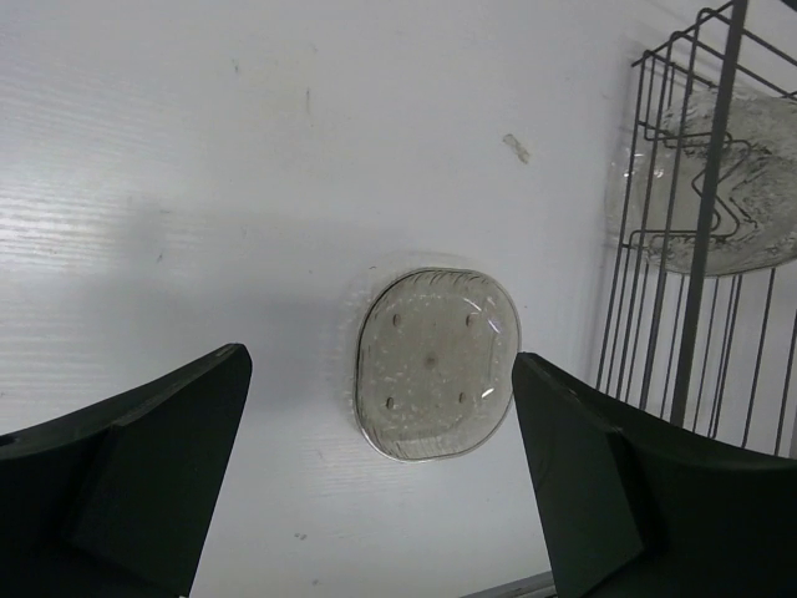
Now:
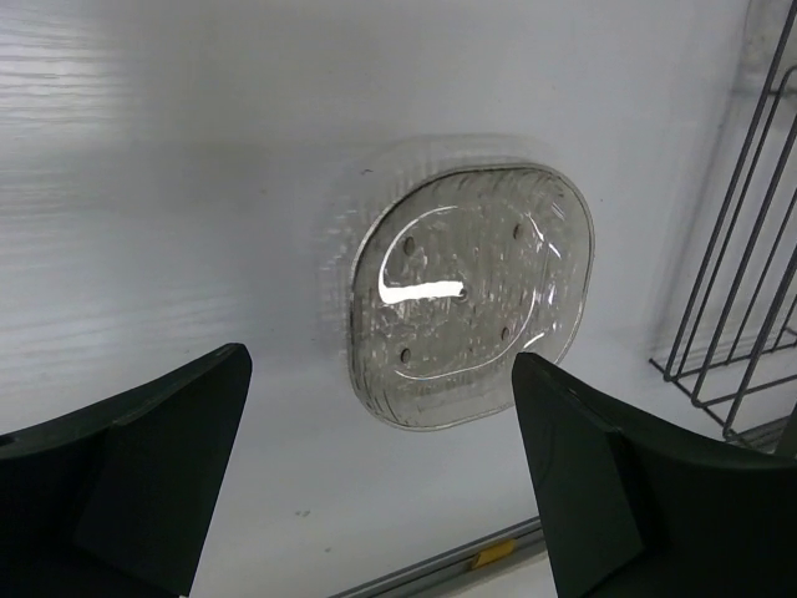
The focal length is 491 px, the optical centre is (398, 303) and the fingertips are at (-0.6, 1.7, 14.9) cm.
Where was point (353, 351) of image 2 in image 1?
[355, 392]
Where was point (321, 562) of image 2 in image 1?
[309, 592]
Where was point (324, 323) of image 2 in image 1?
[335, 370]
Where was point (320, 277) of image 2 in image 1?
[337, 333]
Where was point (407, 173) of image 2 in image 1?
[398, 271]
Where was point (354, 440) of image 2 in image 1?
[349, 471]
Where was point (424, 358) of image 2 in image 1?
[403, 407]
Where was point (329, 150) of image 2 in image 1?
[351, 251]
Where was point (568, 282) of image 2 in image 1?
[504, 365]
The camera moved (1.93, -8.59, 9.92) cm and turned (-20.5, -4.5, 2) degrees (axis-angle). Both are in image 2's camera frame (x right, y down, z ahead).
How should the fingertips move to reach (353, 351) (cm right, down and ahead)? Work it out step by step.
In image 1: (355, 392)
Lens distortion: small
With the camera's turn undone = (355, 392) rotated by (20.5, 4.5, -2) degrees = (394, 215)
Shift in y = 215 - 351 = -136 px
Pixels from centre = 215 - 303 = -88 px
Depth = (focal length * move down - pixels from centre * move ahead) / shift = (491 * (-8.59) - (-88) * 9.92) / (-136) = (-4217.69 - (-872.96)) / (-136) = -3344.73 / (-136) = 24.6 cm
Right of the camera = (x - centre x) * depth / focal length = (353 - 398) * 24.6 / 491 = -2.3 cm
Down from the camera = (y - centre y) * depth / focal length = (351 - 303) * 24.6 / 491 = 2.4 cm
From the fingertips = (right, down, depth) - fingertips = (-2.3, 2.4, 24.6) - (-0.6, 1.7, 14.9) = (-1.7, 0.7, 9.7) cm
Between the fingers? no
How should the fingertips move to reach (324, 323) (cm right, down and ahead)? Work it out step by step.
In image 1: (335, 370)
Lens distortion: small
With the camera's turn undone = (335, 370) rotated by (20.5, 4.5, -2) degrees = (373, 194)
Shift in y = 194 - 323 = -129 px
Pixels from centre = 194 - 303 = -109 px
Depth = (focal length * move down - pixels from centre * move ahead) / shift = (491 * (-8.59) - (-109) * 9.92) / (-129) = (-4217.69 - (-1081.28)) / (-129) = -3136.41 / (-129) = 24.3 cm
Right of the camera = (x - centre x) * depth / focal length = (324 - 398) * 24.3 / 491 = -3.7 cm
Down from the camera = (y - centre y) * depth / focal length = (323 - 303) * 24.3 / 491 = 1.0 cm
From the fingertips = (right, down, depth) - fingertips = (-3.7, 1.0, 24.3) - (-0.6, 1.7, 14.9) = (-3.1, -0.7, 9.4) cm
Between the fingers? no
